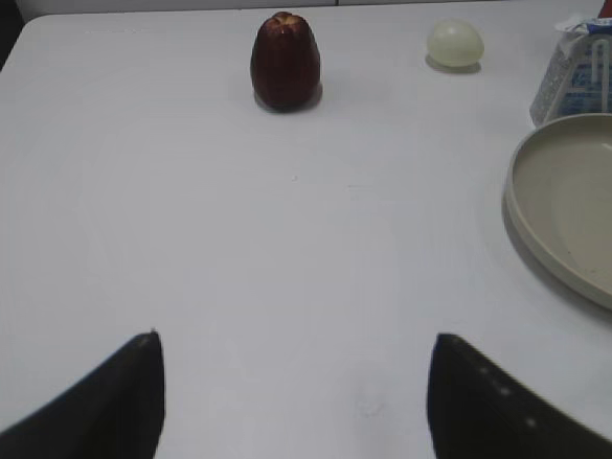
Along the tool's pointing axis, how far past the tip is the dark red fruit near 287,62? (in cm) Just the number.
40.4
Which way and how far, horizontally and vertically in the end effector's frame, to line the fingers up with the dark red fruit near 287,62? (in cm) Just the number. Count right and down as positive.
[-0.4, -5.7]
